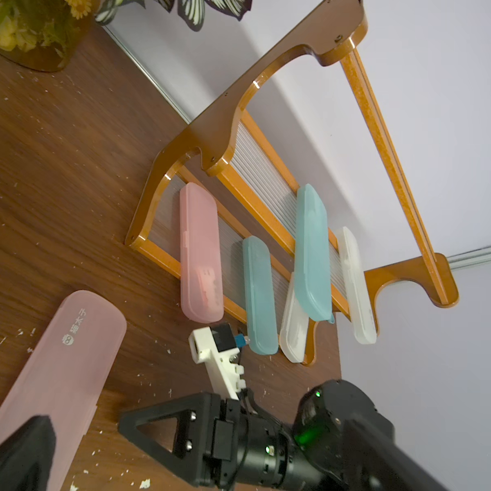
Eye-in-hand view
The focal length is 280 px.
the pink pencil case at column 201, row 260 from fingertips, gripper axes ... 0.006 m left; 0.096 m down; 0.321 m forward
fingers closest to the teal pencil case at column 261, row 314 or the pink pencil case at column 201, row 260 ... pink pencil case
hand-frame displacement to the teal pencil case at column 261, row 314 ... 0.103 m right; 0.218 m down; 0.357 m forward
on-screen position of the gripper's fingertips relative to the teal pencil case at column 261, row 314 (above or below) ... below
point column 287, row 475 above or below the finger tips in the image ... below
